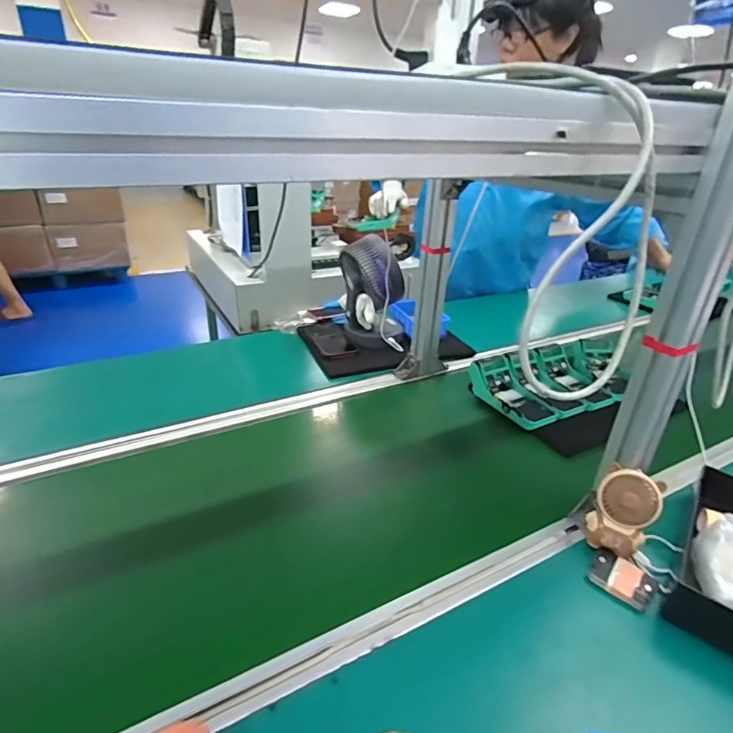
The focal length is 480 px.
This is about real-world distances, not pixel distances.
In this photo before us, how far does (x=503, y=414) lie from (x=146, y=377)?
872mm

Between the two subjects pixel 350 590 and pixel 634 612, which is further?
pixel 350 590

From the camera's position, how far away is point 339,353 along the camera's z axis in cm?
100.1

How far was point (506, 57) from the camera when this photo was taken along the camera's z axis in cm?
113.5

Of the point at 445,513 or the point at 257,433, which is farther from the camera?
the point at 257,433

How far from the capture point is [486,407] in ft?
2.890

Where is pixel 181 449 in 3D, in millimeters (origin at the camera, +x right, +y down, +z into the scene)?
(-310, 139, 802)

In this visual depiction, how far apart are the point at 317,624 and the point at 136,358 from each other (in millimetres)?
821

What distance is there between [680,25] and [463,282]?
2.377 ft

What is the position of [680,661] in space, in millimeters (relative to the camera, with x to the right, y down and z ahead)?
(331, 311, 505)

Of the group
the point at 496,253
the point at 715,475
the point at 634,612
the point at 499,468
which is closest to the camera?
the point at 634,612

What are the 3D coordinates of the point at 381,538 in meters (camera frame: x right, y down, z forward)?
(0.023, 0.268, 0.746)

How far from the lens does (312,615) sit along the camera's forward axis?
0.671m

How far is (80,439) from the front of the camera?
1112 mm

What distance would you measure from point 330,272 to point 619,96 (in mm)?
880

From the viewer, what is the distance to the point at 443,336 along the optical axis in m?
1.095

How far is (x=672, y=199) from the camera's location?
19.26 inches

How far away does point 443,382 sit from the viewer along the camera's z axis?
97.9 cm

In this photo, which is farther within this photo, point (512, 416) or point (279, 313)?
point (279, 313)

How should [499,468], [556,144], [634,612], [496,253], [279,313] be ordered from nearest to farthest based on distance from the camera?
1. [556,144]
2. [634,612]
3. [499,468]
4. [279,313]
5. [496,253]

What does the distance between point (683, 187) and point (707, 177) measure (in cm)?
2.0

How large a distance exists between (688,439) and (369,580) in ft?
1.694

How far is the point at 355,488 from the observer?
0.771 metres
